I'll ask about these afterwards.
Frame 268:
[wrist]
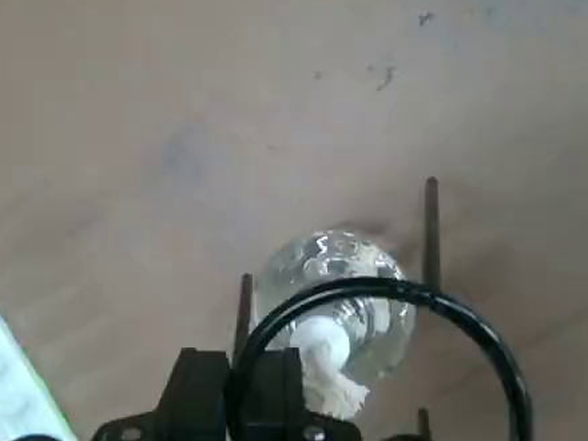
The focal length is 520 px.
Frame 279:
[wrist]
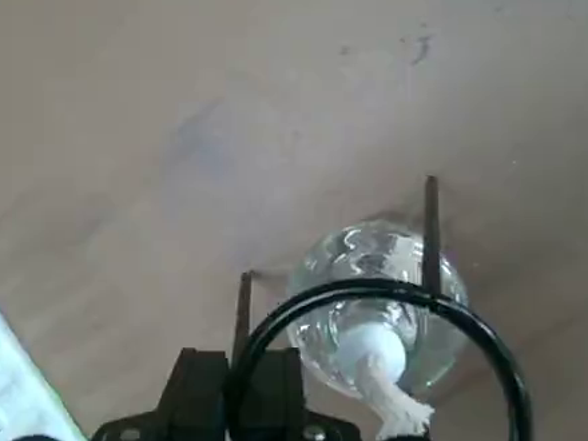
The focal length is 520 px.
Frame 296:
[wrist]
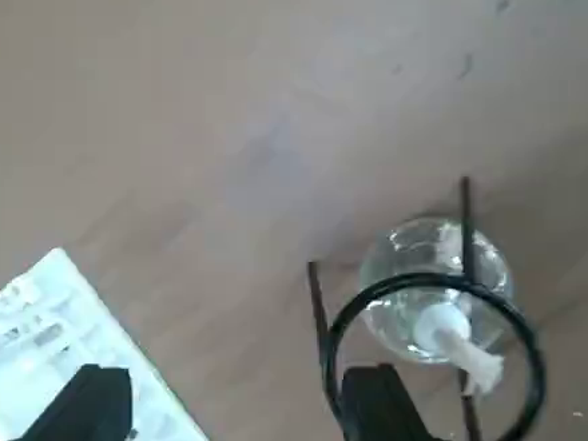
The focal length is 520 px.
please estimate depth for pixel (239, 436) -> around 36.1 centimetres
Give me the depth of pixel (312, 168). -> around 31.6 centimetres
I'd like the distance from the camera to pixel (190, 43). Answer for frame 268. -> around 29.1 centimetres
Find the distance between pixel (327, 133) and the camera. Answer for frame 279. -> around 26.0 centimetres
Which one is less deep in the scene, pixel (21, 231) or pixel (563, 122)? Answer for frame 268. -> pixel (563, 122)
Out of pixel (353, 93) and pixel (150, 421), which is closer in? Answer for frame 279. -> pixel (150, 421)
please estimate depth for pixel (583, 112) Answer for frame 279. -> around 23.9 centimetres
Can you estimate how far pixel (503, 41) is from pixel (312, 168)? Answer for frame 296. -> around 12.7 centimetres
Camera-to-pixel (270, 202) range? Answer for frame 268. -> around 29.2 centimetres
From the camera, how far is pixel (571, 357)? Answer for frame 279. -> around 25.4 centimetres
